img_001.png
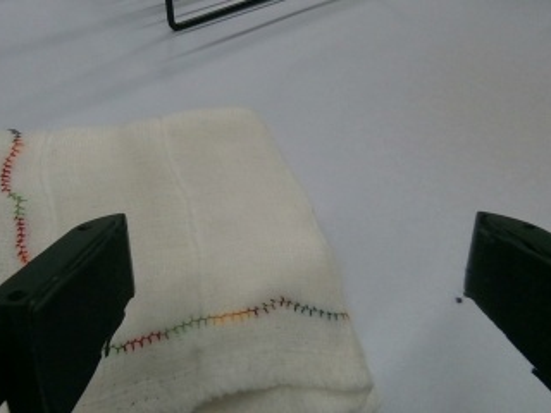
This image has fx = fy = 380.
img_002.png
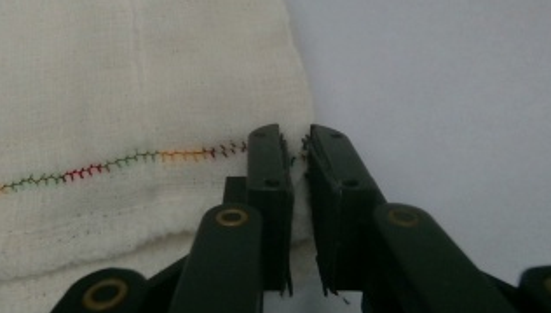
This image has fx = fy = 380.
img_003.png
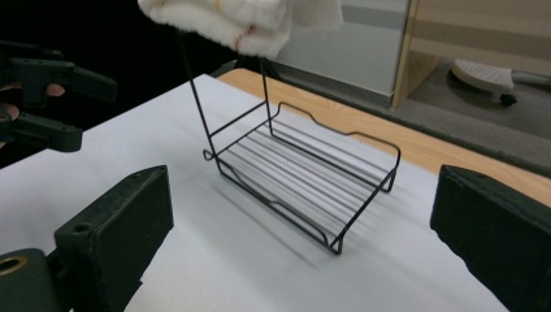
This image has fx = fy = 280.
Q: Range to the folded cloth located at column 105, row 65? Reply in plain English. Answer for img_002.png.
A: It's 10.6 cm away.
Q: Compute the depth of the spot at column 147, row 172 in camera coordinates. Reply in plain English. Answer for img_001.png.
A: The depth is 17.2 cm.
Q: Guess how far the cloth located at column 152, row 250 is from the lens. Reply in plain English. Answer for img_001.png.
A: Approximately 15.0 cm.
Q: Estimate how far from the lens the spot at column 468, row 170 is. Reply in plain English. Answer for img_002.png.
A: I'd estimate 12.0 cm.
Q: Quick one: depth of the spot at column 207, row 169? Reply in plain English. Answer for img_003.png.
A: Approximately 40.6 cm.
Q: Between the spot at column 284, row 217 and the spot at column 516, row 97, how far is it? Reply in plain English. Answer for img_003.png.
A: 172.9 cm
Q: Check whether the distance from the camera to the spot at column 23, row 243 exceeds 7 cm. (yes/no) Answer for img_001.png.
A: Yes
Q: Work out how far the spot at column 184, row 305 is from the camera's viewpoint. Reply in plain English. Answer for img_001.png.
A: Around 13.7 cm.
